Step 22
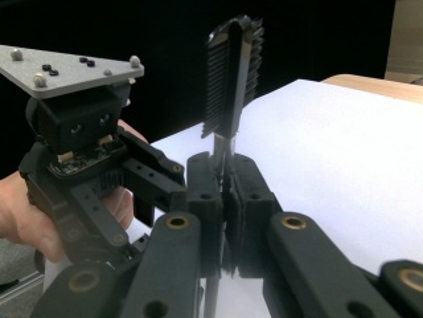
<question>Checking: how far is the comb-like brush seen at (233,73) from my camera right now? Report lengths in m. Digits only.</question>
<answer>0.080</answer>
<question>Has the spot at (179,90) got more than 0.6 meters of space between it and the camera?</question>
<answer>yes</answer>
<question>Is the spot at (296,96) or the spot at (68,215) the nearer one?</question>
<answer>spot at (68,215)</answer>
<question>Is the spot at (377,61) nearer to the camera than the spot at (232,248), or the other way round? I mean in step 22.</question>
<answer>spot at (232,248)</answer>
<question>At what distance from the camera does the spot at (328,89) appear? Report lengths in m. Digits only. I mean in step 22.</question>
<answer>0.503</answer>
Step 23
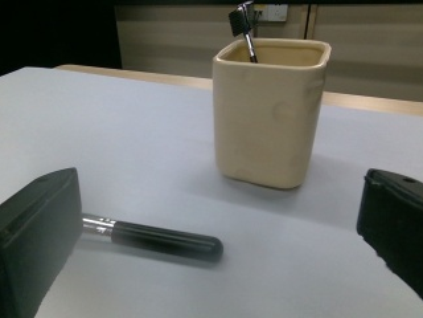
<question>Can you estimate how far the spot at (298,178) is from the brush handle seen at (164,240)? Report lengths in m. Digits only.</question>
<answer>0.120</answer>
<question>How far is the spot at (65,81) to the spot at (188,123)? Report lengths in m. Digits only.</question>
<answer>0.306</answer>
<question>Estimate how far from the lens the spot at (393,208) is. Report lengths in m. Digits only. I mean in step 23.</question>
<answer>0.074</answer>
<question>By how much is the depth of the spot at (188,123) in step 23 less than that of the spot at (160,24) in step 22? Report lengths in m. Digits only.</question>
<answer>0.646</answer>
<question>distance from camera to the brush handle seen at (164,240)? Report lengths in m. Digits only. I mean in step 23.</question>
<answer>0.197</answer>
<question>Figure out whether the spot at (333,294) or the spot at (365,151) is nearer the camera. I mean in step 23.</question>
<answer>spot at (333,294)</answer>
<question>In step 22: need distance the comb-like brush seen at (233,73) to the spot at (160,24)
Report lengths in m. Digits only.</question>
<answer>1.053</answer>
